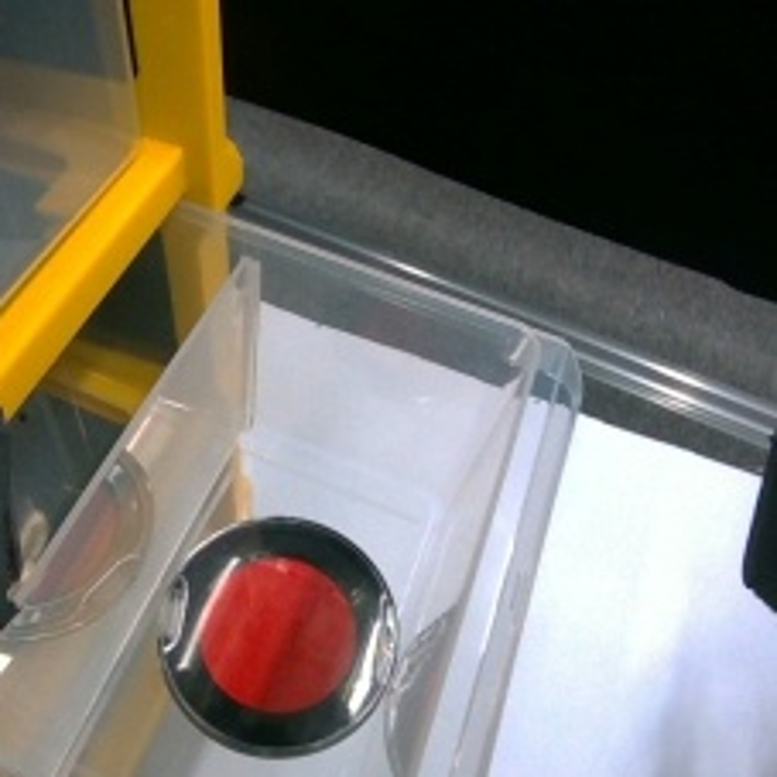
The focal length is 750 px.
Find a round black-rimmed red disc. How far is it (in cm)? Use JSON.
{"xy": [278, 638], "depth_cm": 18.8}
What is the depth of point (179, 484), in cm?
18.4
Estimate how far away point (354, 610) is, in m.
0.193
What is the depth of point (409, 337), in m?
0.171
